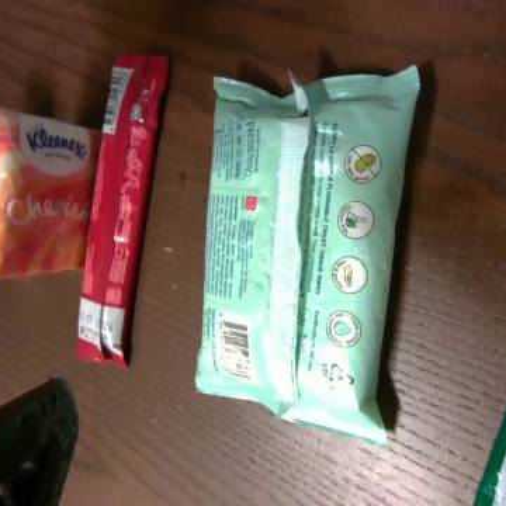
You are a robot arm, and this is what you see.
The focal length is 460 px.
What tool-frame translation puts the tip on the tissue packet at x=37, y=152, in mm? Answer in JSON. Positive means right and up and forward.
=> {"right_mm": -117, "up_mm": 27, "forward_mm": 128}
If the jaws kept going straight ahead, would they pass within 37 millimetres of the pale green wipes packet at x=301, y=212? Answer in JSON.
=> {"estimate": true}
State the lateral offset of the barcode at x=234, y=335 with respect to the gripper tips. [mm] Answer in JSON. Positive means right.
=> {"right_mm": -26}
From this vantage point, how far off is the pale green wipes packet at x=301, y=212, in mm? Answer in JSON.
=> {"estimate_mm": 162}
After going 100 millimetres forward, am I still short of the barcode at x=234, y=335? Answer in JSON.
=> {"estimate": false}
